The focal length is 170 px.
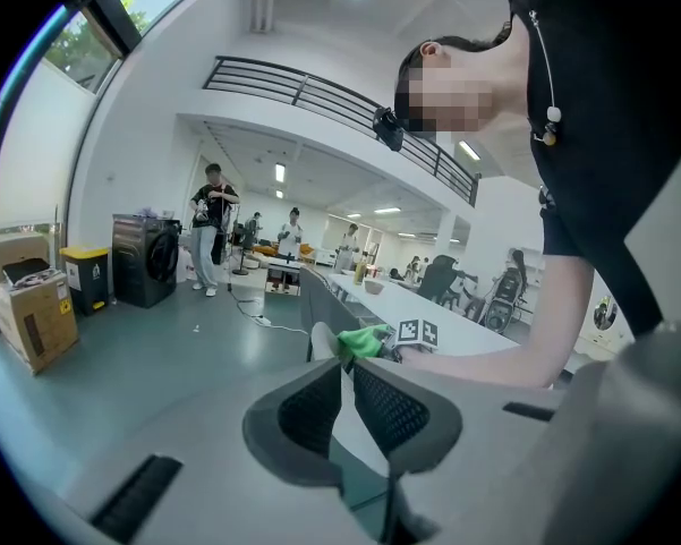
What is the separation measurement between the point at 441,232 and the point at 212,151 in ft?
17.119

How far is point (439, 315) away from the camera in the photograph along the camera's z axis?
0.783m

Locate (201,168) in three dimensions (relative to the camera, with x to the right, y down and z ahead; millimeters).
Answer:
(-2840, -2142, 2598)

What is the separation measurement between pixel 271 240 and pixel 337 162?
12.998 ft

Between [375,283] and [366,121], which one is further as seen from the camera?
[366,121]

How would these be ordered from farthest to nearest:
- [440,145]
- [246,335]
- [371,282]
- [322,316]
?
1. [440,145]
2. [246,335]
3. [371,282]
4. [322,316]

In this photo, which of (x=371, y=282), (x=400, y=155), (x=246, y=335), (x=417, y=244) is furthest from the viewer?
(x=417, y=244)

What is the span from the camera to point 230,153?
3.138 meters

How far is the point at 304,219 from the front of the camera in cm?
601.1

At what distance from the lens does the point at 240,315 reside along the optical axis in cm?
160.2

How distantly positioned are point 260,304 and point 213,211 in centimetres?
124.6

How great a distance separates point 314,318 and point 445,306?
214.2cm

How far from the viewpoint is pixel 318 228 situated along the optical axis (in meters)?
6.247

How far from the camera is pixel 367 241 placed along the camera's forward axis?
20.070 feet

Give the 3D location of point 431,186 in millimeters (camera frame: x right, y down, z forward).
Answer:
(1720, -1652, 2833)

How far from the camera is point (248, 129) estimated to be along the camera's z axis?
7.236 feet

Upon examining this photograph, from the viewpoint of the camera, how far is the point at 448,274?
183.7 centimetres

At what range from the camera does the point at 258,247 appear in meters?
5.640

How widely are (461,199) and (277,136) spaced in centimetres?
395.0

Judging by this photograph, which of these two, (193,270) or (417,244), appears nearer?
(193,270)

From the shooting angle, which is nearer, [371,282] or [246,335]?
[371,282]

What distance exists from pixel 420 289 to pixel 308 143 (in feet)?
8.355

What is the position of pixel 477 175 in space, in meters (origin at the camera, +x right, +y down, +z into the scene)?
(3.617, -2.609, 3.432)
